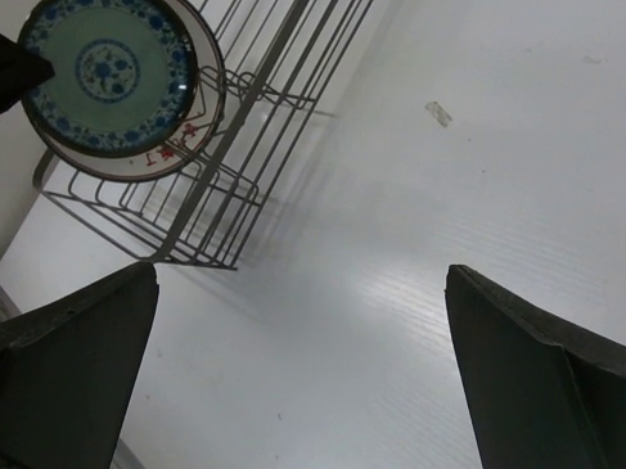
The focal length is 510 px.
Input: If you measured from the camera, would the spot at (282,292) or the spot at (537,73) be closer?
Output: spot at (537,73)
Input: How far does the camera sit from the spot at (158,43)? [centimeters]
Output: 42.2
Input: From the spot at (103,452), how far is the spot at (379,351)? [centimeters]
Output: 27.3
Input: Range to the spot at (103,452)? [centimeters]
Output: 11.6
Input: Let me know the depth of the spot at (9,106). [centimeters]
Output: 36.4
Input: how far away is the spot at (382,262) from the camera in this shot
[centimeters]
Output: 39.3
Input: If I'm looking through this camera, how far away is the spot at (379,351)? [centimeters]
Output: 36.9
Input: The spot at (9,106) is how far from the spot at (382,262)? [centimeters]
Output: 30.0
